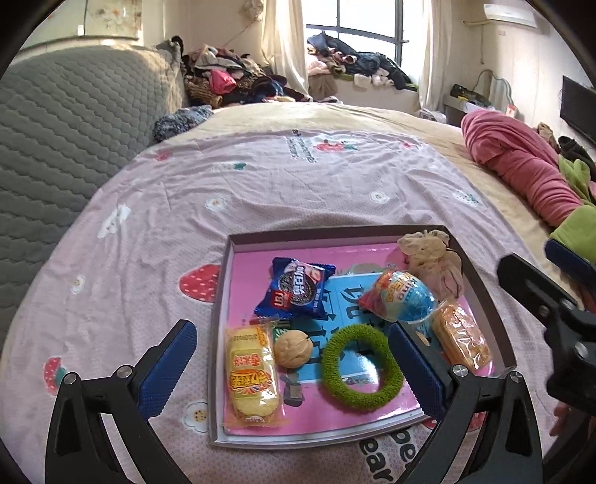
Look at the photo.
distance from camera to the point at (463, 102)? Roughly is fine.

about 1.68 m

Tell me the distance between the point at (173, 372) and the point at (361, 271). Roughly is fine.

about 0.23 m

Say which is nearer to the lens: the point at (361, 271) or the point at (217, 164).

the point at (361, 271)

